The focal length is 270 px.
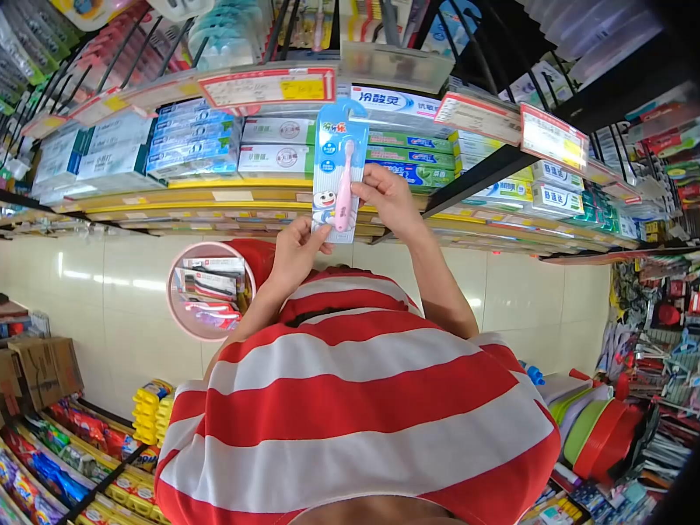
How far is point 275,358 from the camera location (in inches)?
9.46

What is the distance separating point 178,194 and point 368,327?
532 millimetres

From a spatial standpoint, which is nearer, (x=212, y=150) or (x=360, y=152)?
(x=360, y=152)

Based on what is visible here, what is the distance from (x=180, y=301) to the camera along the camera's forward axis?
75.4cm

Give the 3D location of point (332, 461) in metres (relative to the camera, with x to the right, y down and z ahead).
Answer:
(-0.008, 0.136, 0.147)

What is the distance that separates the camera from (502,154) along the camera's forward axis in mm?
308

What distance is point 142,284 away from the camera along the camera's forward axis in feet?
4.379

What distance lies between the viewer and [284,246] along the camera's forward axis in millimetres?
370

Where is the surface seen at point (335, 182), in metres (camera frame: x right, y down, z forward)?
(-0.019, -0.108, 0.349)

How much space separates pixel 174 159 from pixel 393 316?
1.544 ft

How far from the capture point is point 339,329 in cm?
29.9

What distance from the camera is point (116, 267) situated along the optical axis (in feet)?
4.153

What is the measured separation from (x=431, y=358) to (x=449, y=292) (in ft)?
0.477

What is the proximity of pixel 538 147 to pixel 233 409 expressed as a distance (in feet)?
1.085

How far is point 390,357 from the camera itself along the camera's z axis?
248mm

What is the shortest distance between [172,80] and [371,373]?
299 mm

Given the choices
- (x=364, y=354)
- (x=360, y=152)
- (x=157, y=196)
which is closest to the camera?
(x=364, y=354)

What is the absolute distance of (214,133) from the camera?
0.414 m

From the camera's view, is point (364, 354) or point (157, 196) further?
point (157, 196)

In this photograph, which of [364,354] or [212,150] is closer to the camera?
[364,354]

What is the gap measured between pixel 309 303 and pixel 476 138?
46.8 centimetres

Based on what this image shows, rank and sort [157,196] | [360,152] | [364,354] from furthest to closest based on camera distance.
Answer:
[157,196]
[360,152]
[364,354]

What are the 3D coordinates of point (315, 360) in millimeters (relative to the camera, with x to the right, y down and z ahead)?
(-31, 90, 235)
